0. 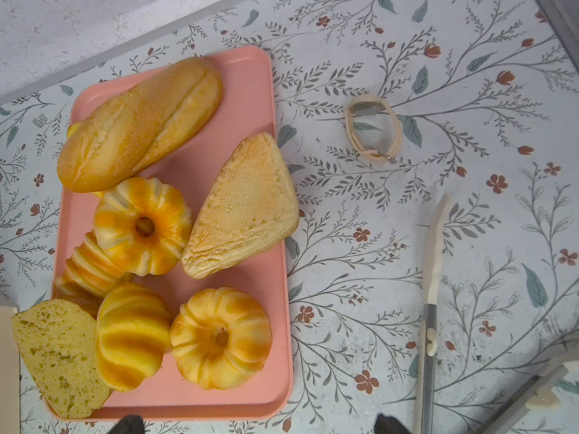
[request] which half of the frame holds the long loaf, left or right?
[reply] Left
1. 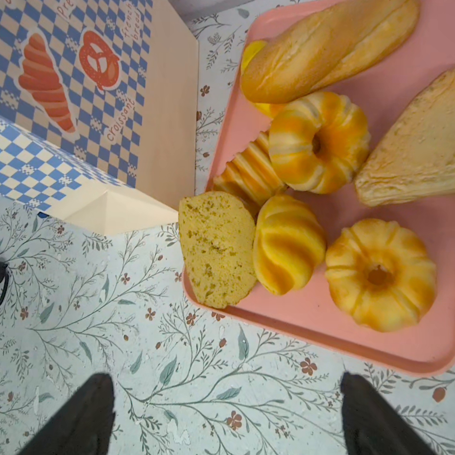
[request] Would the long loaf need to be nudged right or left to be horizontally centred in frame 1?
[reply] Left
